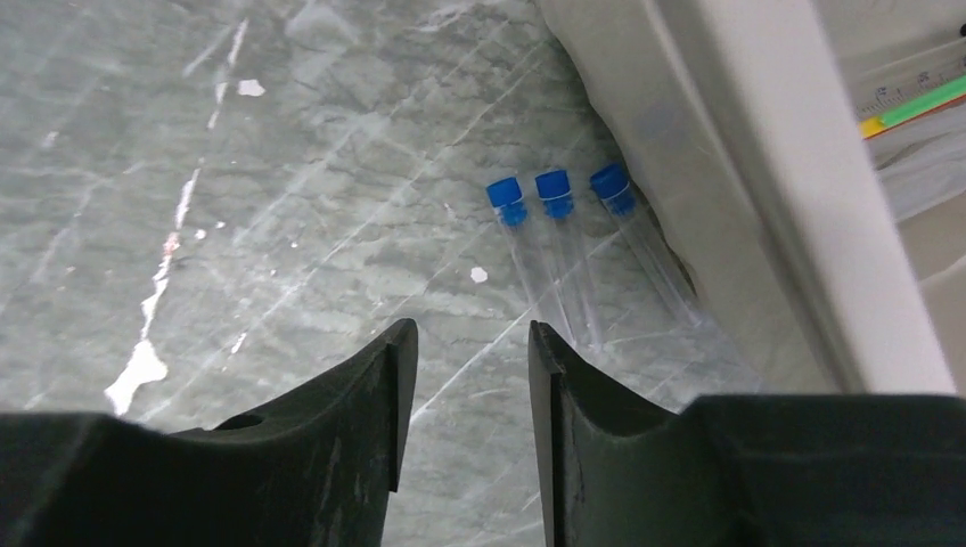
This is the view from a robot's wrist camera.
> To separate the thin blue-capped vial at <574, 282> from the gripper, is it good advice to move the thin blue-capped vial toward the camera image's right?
yes
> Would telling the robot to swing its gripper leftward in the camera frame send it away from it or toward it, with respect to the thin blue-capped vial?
away from it
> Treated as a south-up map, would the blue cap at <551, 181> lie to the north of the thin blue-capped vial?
no
